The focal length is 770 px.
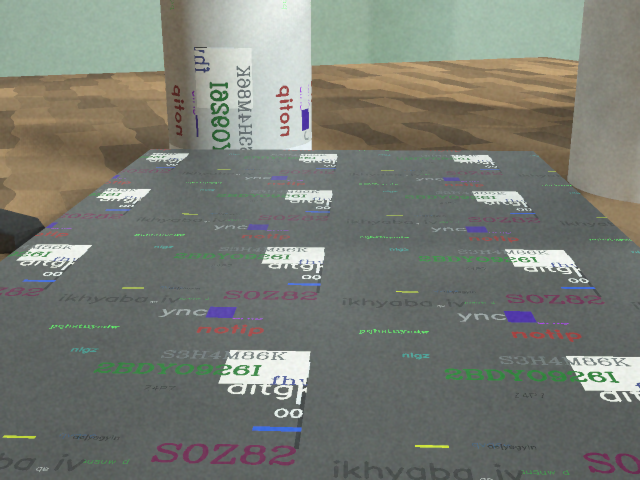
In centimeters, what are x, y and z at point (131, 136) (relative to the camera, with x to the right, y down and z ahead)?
(-9.9, -5.4, 40.6)

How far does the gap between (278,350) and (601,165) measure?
7.75 inches

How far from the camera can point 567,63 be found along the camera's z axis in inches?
31.97

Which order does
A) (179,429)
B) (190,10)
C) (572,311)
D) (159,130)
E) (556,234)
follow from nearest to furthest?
(179,429) < (572,311) < (556,234) < (190,10) < (159,130)

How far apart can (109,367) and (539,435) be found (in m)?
0.06

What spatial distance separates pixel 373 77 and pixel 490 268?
0.55 m

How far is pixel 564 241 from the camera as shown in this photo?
17.5 cm

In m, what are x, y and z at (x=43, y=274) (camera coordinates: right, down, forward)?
(-0.056, 0.007, 0.156)

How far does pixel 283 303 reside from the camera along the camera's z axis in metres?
0.14

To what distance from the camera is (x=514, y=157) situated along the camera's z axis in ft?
0.87

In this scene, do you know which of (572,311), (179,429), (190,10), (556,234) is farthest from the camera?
(190,10)

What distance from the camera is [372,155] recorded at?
26.9 centimetres

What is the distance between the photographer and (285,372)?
11.5 cm

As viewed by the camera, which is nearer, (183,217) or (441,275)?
(441,275)

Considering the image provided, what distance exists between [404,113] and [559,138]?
11.3 cm

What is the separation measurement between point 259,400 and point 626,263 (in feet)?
0.30

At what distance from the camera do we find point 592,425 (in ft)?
0.33

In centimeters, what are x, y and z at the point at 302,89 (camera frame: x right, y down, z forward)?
(-0.7, -5.7, 29.5)

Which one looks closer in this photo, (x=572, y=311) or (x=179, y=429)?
(x=179, y=429)

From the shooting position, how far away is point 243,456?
9.4cm

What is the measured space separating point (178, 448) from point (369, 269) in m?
0.07

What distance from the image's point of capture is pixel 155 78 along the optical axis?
68.5cm

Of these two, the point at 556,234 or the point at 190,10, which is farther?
the point at 190,10
